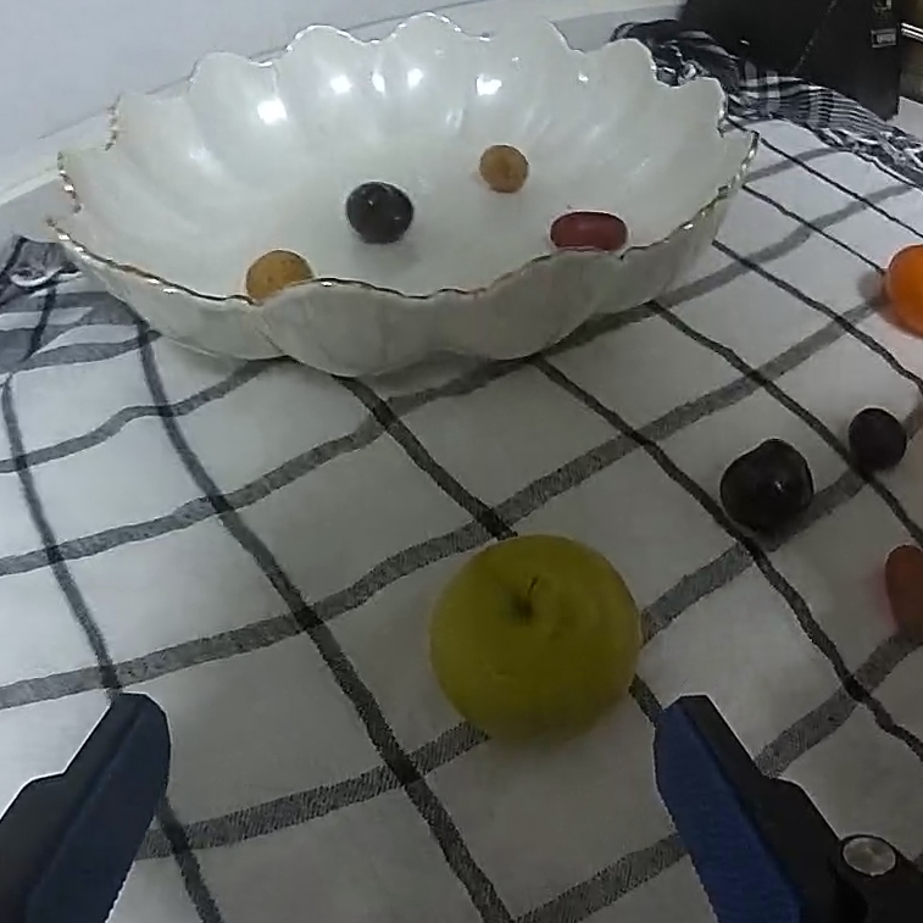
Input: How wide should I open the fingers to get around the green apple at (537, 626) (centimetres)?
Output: About 4.7 cm.
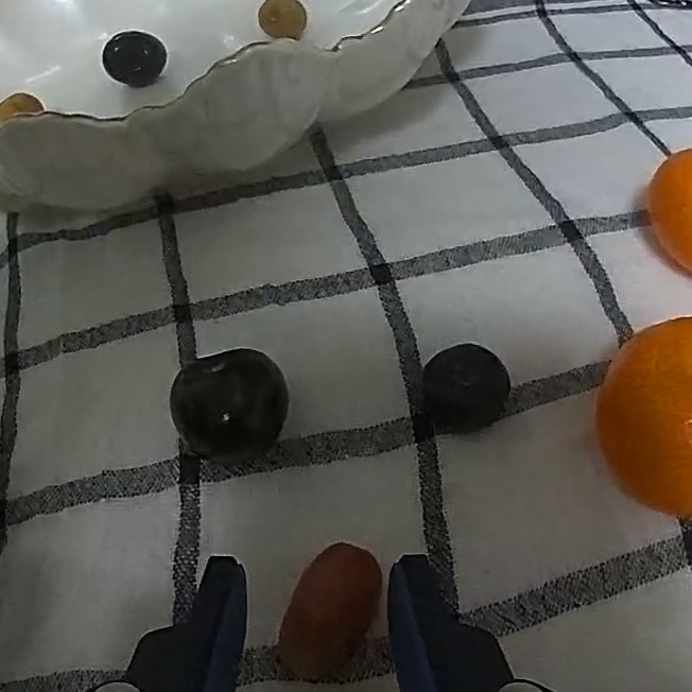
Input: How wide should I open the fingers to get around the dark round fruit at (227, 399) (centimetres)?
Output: About 2.8 cm.
